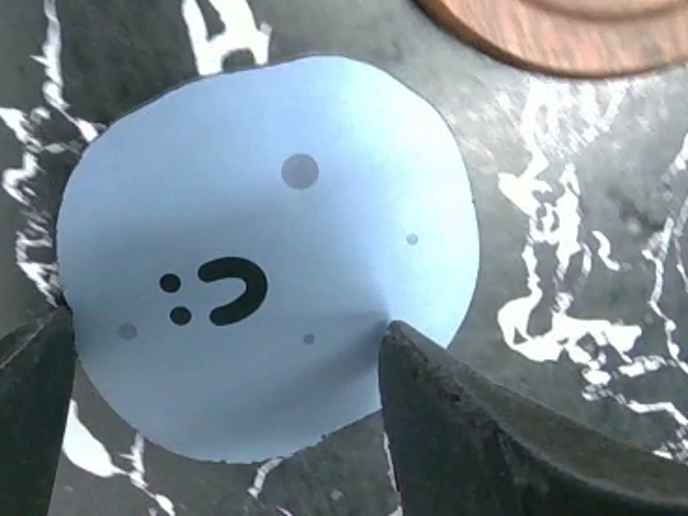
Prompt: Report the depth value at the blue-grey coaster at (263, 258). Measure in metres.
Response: 0.141

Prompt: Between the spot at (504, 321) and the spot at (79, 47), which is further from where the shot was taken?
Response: spot at (504, 321)

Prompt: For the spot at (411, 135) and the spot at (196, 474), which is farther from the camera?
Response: spot at (196, 474)

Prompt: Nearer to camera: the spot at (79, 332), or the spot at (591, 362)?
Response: spot at (79, 332)

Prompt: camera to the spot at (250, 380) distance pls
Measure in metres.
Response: 0.152

